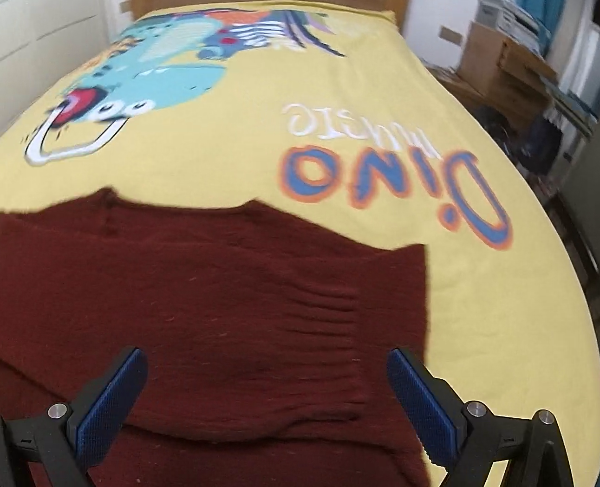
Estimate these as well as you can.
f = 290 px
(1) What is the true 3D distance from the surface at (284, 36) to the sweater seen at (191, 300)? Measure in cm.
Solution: 107.1cm
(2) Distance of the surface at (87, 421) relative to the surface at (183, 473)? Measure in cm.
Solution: 15.6cm
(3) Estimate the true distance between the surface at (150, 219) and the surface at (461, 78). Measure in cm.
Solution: 195.6cm
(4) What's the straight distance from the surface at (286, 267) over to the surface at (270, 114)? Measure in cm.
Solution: 31.4cm
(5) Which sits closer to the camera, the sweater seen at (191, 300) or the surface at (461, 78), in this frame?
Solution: The sweater seen at (191, 300)
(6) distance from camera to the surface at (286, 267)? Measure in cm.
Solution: 25.0cm
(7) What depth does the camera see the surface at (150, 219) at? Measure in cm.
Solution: 27.7cm
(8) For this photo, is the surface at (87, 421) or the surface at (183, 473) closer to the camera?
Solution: The surface at (87, 421)
